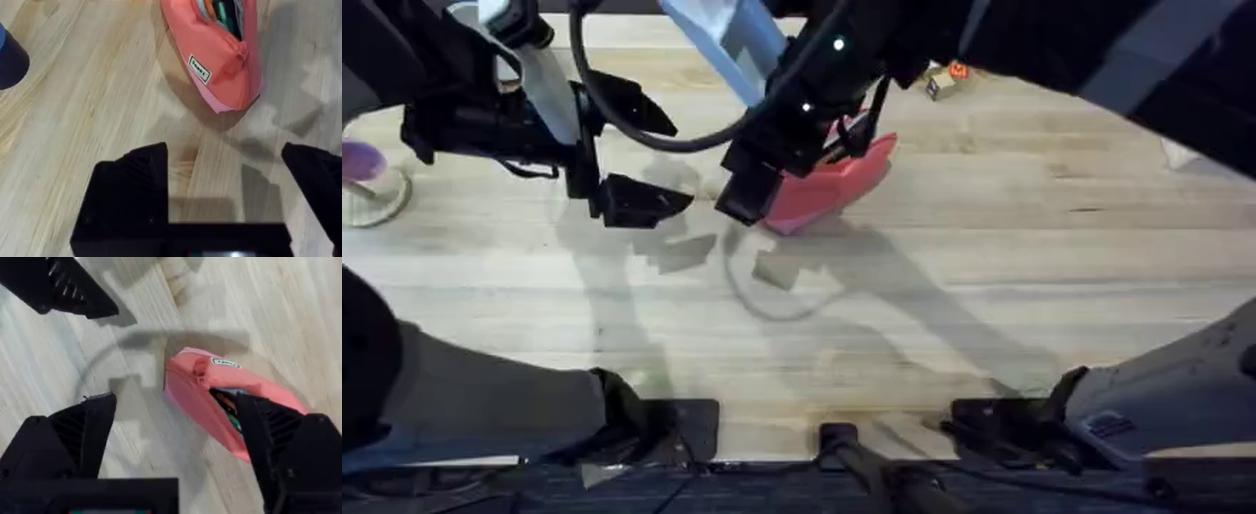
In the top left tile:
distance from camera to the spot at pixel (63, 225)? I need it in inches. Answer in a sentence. Its depth is about 11.6 in.
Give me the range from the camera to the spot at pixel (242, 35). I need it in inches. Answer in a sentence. I'd say 10.6 in.
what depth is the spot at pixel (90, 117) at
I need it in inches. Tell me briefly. 13.3 in, roughly.
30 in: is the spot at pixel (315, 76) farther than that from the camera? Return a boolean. false
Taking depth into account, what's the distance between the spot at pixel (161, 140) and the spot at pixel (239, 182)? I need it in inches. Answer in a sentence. My estimate is 4.2 in.
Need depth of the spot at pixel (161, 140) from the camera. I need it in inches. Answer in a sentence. I'd estimate 12.9 in.
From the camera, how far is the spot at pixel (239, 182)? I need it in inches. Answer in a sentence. I'd say 12.3 in.
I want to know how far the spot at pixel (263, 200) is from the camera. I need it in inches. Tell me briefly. 12.0 in or so.
